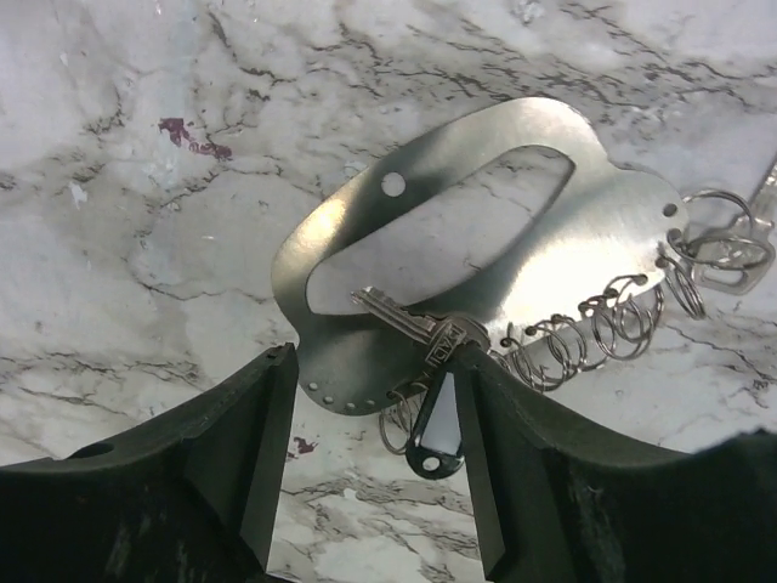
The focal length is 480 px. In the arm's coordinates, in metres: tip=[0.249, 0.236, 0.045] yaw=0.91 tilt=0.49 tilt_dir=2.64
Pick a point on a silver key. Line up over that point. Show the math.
Silver key: pixel (443, 334)
Where the gripper would land: (383, 317)
Error right in the picture ~ 0.022 m
Error up in the picture ~ -0.006 m
Picture right, in the arm's axes = (cos(yaw), sin(yaw)) = (cos(0.91), sin(0.91)) = (0.614, 0.790)
Picture up, in the arm's axes = (-sin(yaw), cos(yaw)) = (-0.790, 0.614)
Move = error right * picture right + error up * picture up = 0.022 * (0.614, 0.790) + (-0.006) * (-0.790, 0.614) = (0.018, 0.014) m
Target = tip + move = (0.249, 0.236) + (0.018, 0.014) = (0.267, 0.250) m
Length of the move = sqrt(0.018**2 + 0.014**2) = 0.023 m
Lined up already (within 0.02 m)? 0.023 >= 0.02, so no
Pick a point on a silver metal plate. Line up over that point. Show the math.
Silver metal plate: pixel (605, 221)
Where the gripper would land: (383, 317)
Error right in the picture ~ 0.074 m
Error up in the picture ~ 0.036 m
Picture right, in the arm's axes = (cos(yaw), sin(yaw)) = (cos(0.91), sin(0.91)) = (0.614, 0.790)
Picture up, in the arm's axes = (-sin(yaw), cos(yaw)) = (-0.790, 0.614)
Move = error right * picture right + error up * picture up = 0.074 * (0.614, 0.790) + 0.036 * (-0.790, 0.614) = (0.017, 0.081) m
Target = tip + move = (0.249, 0.236) + (0.017, 0.081) = (0.266, 0.317) m
Length of the move = sqrt(0.017**2 + 0.081**2) = 0.083 m
Lined up already (within 0.02 m)? 0.083 >= 0.02, so no
